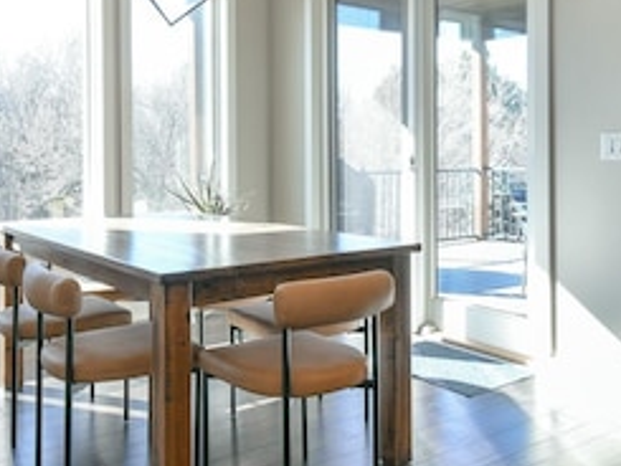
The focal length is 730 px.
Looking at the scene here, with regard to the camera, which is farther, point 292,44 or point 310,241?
point 292,44

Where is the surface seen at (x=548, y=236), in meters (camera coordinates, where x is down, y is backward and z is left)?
(0.00, -3.61, -1.16)

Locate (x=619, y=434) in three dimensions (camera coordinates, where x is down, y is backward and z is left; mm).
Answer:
(794, -3061, -1242)

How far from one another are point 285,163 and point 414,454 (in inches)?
122

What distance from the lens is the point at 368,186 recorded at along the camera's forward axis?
4975 millimetres

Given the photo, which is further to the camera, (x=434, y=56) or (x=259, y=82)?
(x=259, y=82)

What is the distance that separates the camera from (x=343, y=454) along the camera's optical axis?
2.86 meters

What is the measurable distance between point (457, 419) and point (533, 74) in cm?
169

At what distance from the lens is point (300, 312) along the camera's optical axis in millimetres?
2154

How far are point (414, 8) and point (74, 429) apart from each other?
303 cm

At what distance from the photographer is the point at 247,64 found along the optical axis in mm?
5450

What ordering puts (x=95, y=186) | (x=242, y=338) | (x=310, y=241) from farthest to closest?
(x=95, y=186)
(x=242, y=338)
(x=310, y=241)

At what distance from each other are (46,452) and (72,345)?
696 millimetres

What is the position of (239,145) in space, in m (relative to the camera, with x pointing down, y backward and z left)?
(-0.67, -5.45, 0.53)

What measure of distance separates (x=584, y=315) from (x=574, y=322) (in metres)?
0.07

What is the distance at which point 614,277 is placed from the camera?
336 centimetres

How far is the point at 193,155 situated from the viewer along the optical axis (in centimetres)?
537

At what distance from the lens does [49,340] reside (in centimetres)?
308

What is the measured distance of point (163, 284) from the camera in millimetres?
2136

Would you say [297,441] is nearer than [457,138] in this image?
Yes

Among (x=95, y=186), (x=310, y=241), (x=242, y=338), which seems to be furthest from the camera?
(x=95, y=186)

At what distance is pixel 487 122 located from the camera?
4.20 m

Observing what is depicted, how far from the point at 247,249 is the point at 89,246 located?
0.58m
